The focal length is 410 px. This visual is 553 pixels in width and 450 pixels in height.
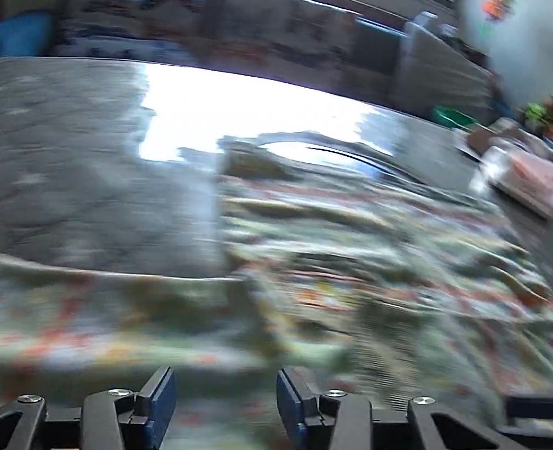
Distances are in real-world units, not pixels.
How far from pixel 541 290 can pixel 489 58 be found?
258.8cm

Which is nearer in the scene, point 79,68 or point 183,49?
point 79,68

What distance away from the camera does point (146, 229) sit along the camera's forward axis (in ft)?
0.898

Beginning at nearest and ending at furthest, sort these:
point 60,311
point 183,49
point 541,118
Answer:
point 60,311 → point 183,49 → point 541,118

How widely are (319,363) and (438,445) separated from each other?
0.137 meters

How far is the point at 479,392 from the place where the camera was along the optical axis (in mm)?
216

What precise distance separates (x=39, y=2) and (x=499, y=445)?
88.15 inches

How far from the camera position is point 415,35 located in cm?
190.0

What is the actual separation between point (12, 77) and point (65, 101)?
14.4 cm

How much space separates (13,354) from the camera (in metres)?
0.160

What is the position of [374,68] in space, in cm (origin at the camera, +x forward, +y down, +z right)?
(197.7, -82.1, 52.3)

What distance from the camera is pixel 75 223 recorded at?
0.848ft

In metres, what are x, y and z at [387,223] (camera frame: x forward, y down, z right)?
(0.367, -0.003, 0.103)

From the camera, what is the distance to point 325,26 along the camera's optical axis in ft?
5.786

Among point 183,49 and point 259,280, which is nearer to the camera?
point 259,280

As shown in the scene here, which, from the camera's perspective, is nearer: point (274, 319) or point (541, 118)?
point (274, 319)

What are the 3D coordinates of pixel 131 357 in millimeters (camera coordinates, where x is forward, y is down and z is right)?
(182, 64, -70)

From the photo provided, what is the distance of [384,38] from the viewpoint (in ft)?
6.307

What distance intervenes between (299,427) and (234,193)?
252 mm

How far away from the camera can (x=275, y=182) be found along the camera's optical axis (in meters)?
0.371

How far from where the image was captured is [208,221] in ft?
0.980

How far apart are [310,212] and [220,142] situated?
0.131 metres

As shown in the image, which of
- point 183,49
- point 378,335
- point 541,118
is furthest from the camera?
point 541,118
